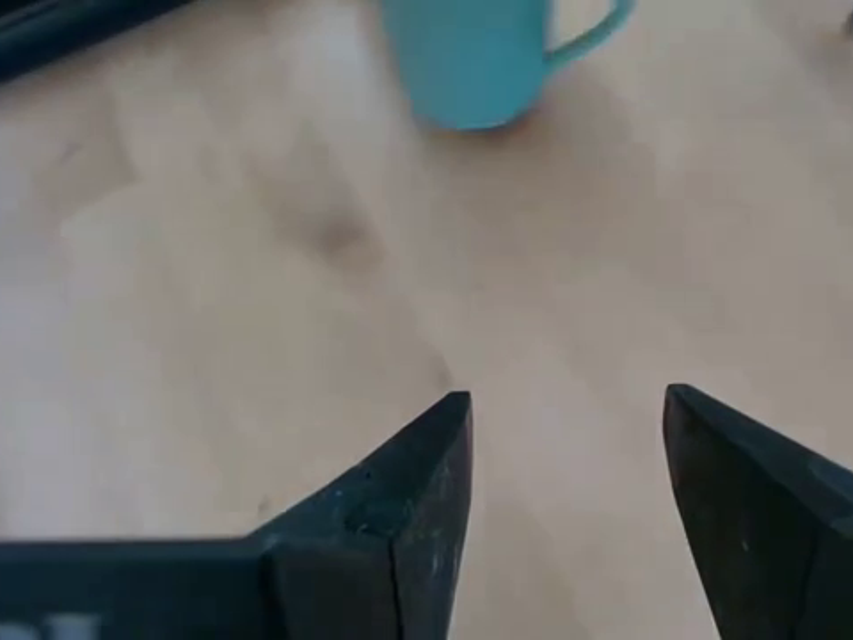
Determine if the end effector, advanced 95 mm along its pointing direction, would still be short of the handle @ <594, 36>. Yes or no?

yes

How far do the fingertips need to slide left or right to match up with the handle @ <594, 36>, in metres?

Roughly 0.029 m right.

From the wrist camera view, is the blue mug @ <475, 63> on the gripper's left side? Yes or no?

yes

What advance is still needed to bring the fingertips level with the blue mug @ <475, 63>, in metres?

0.172 m.

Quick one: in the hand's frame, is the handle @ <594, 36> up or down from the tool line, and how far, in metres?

The gripper should go 0.086 m up.

